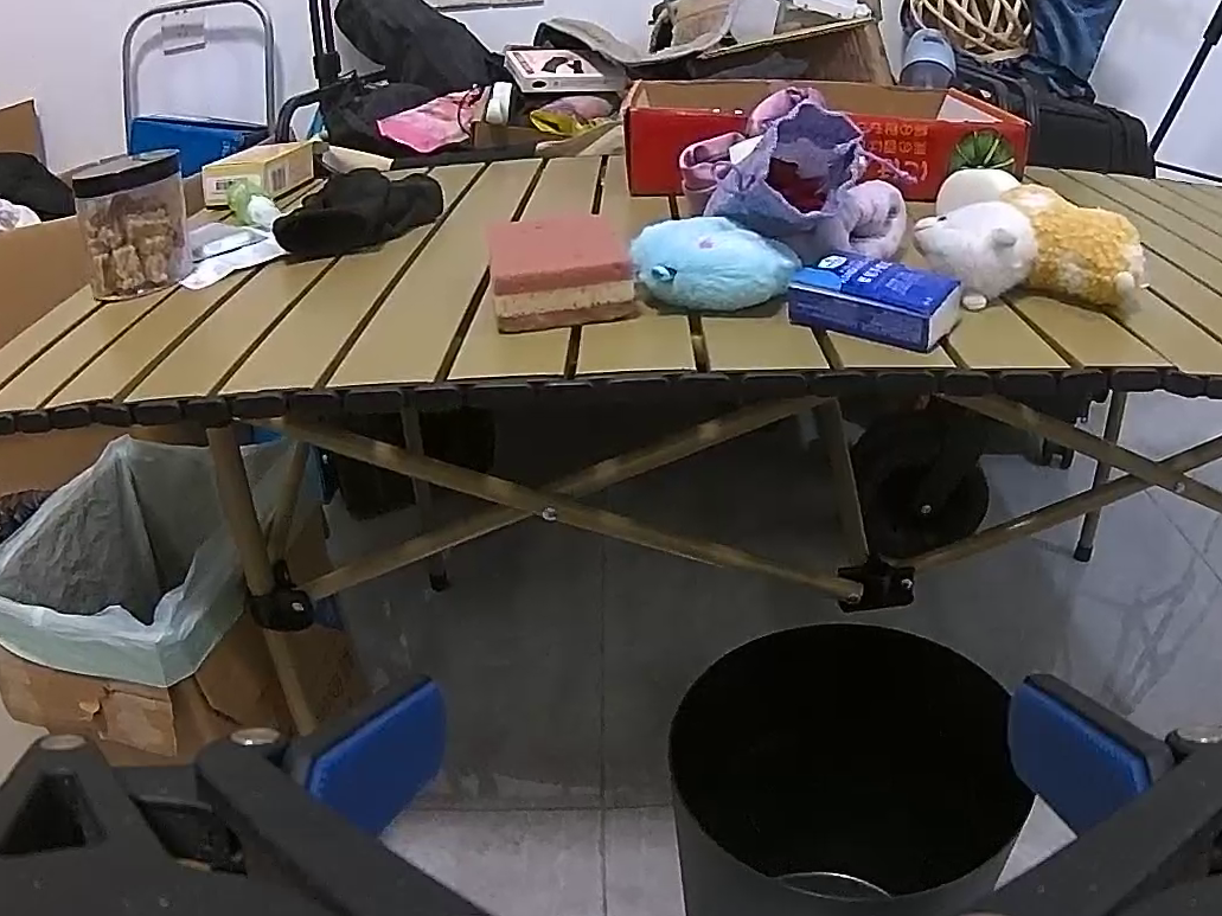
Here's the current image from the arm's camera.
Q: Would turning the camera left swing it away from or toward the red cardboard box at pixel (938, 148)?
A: away from
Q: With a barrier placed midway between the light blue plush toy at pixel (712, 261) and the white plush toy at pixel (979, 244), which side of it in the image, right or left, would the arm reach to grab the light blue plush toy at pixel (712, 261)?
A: left
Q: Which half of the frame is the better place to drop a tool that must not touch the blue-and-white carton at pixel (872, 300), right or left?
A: left
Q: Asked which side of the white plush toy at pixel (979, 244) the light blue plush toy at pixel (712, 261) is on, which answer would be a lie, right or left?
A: right
